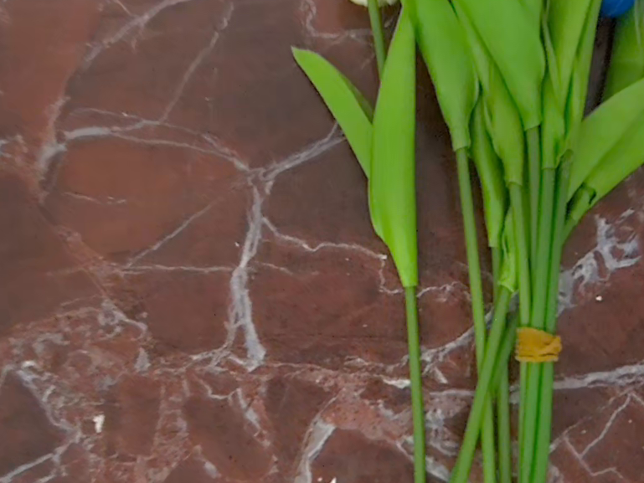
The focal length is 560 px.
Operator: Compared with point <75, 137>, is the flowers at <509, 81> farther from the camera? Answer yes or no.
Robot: no
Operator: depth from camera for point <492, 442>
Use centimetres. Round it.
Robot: 22cm
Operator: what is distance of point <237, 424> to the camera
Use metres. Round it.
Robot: 0.24m
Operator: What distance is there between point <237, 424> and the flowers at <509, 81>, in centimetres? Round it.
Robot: 17cm
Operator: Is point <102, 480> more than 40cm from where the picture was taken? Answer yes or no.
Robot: no
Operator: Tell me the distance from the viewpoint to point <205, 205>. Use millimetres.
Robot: 263mm
